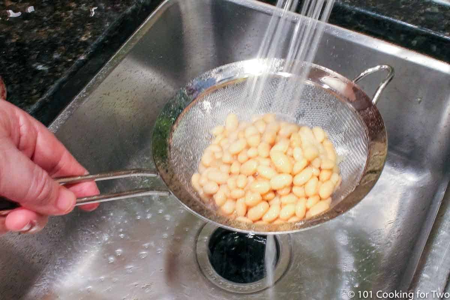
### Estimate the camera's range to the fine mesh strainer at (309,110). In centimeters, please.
69.8 centimeters.

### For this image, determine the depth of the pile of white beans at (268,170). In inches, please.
25.0 inches.

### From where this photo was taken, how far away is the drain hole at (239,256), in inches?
26.9 inches.

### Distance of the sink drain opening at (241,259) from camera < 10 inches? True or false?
False.

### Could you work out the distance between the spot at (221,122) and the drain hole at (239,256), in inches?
5.7 inches.

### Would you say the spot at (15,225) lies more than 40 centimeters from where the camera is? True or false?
True.

